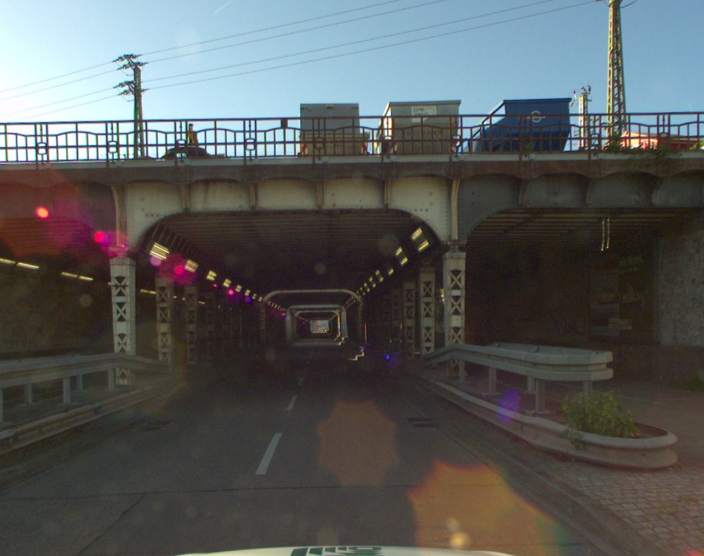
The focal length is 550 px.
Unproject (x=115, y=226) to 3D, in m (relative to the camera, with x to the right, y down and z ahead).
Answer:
(-5.59, -1.16, 12.97)

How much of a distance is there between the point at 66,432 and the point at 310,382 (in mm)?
11038

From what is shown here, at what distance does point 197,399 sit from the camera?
14928mm

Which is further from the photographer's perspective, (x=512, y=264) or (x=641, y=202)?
(x=512, y=264)

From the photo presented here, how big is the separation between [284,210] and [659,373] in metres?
10.9

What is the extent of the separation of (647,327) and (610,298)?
217cm

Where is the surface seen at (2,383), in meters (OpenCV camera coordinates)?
(-4.55, 1.35, 6.88)

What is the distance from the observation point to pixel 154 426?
10741 mm

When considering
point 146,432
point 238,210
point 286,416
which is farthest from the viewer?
point 238,210

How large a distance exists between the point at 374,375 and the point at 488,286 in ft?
37.1

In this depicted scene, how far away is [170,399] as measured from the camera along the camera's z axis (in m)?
13.7

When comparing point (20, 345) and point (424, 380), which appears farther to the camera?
point (20, 345)

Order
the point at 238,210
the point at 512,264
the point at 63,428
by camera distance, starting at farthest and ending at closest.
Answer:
the point at 512,264 → the point at 238,210 → the point at 63,428

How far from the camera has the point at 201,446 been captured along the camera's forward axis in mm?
8136

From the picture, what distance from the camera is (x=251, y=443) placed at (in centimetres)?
820

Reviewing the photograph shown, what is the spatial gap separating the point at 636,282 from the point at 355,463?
12.8 m

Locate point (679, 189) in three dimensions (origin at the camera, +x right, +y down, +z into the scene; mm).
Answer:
(7782, -2035, 13929)

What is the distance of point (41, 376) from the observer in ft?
26.1

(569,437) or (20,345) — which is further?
(20,345)

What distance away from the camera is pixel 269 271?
88.2ft

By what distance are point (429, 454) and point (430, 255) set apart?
9.04 meters

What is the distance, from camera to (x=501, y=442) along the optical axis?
7460 millimetres

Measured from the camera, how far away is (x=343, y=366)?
91.1 feet
